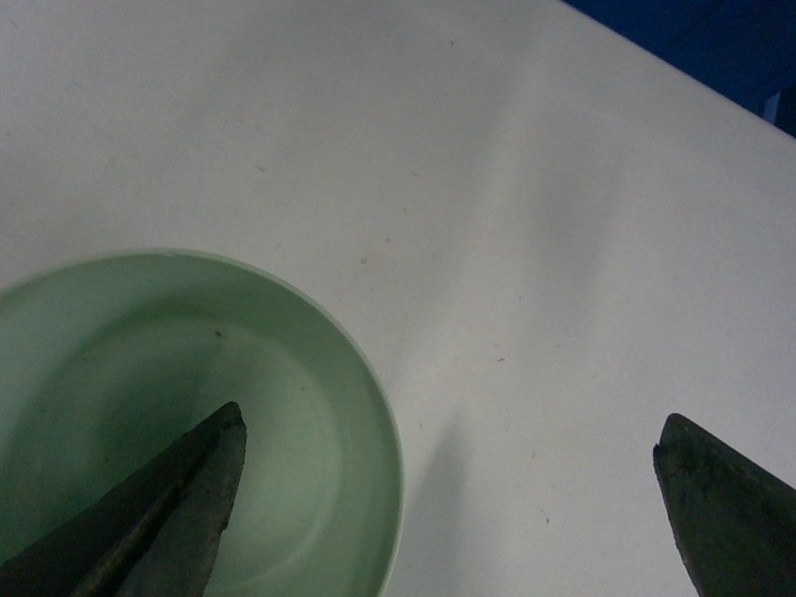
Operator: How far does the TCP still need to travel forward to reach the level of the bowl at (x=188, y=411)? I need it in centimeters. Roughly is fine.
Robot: 4
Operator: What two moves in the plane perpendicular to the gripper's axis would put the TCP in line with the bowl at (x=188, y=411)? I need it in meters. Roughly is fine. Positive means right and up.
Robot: [-0.08, -0.03]
